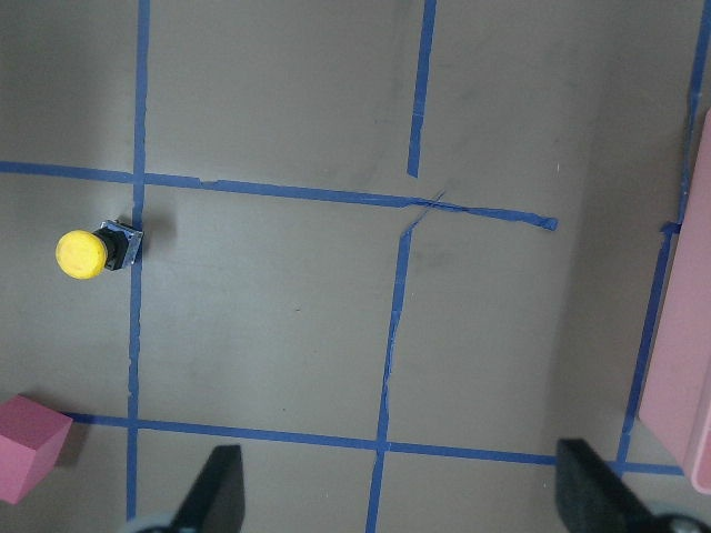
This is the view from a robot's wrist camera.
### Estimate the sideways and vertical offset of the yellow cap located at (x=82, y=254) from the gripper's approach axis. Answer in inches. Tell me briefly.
Go 8.8in to the left and 1.7in up.

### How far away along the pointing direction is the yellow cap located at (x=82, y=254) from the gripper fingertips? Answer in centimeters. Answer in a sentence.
The remaining forward travel before the fingers are even with the yellow cap located at (x=82, y=254) is 23.8cm.

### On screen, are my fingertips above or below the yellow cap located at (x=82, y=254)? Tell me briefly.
In the camera image, the fingertips are below the yellow cap located at (x=82, y=254).

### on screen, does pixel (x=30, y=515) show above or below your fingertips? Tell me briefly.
Pixel (x=30, y=515) appears below the fingertips in the image.

